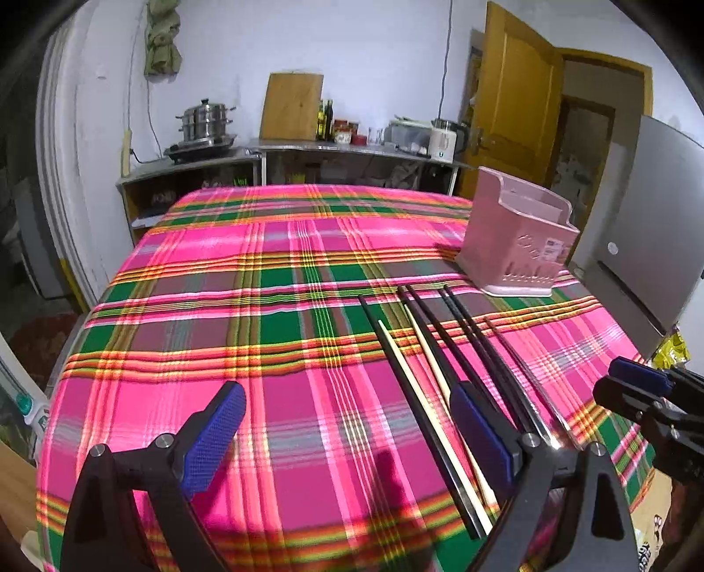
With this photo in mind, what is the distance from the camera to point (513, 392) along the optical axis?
0.20m

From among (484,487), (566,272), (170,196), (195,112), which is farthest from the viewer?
(170,196)

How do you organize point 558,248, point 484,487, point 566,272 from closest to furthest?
1. point 484,487
2. point 558,248
3. point 566,272

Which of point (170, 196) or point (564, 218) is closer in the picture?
point (564, 218)

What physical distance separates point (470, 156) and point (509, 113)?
46.2 centimetres

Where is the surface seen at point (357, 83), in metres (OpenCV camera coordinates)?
(0.047, -1.361, 1.226)

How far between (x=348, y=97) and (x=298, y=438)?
1.76 meters

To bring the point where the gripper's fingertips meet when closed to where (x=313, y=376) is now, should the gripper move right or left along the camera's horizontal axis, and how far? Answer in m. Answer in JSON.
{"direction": "left", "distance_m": 0.027}

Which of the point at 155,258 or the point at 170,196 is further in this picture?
the point at 170,196

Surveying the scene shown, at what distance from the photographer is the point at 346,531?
113mm

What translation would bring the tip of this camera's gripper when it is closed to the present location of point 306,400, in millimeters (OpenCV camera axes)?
(-30, 30, 49)

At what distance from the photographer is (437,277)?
0.32 meters

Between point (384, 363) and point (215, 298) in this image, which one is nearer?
point (384, 363)

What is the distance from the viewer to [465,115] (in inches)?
56.02

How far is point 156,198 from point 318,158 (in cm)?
94.7

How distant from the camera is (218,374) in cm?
18.4

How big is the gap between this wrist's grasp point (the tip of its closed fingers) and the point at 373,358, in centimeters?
8.8

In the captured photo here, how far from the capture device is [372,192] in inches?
23.41

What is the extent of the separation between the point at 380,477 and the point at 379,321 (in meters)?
0.14

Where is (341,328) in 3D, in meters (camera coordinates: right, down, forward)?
(-0.007, 0.018, 0.238)

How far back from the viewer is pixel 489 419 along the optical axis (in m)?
0.08

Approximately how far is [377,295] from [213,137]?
4.272ft

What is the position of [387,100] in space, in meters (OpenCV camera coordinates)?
(0.240, -1.311, 1.326)

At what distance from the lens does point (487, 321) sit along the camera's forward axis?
0.860ft

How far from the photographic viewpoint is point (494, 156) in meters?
1.34

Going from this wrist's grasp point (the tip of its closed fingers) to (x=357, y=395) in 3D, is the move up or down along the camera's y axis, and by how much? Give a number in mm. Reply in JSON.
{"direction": "down", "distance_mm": 28}

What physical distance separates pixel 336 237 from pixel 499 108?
1638 millimetres
